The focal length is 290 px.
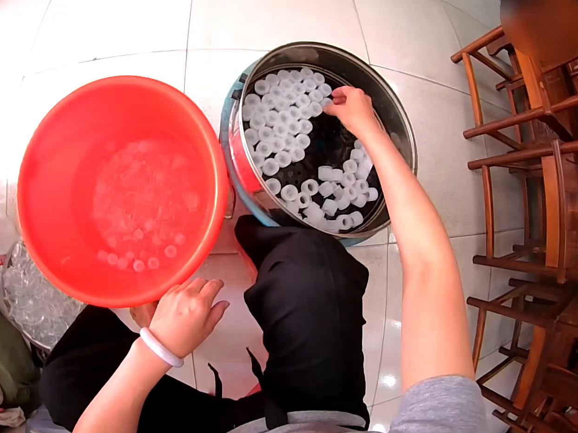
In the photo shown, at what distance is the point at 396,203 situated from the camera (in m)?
0.345

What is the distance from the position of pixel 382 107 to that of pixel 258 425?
0.577m

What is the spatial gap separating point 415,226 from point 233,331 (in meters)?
0.560

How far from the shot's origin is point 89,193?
514mm

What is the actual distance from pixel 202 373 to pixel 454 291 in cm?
69.9

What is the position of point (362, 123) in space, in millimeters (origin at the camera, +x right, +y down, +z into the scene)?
(111, -136, 395)

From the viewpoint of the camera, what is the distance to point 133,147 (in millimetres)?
501

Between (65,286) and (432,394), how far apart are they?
487 millimetres

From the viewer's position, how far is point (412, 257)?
1.021ft

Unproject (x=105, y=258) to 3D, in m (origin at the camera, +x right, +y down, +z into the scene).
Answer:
(-0.364, 0.084, 0.479)

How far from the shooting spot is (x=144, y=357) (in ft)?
0.812

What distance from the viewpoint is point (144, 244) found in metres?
0.569

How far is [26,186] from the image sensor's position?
12.19 inches

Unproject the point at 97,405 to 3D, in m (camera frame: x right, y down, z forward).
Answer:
(-0.208, 0.216, 0.213)

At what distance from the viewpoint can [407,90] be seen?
0.863 metres

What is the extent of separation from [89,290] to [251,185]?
32.1 cm

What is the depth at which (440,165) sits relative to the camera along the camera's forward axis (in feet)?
2.939
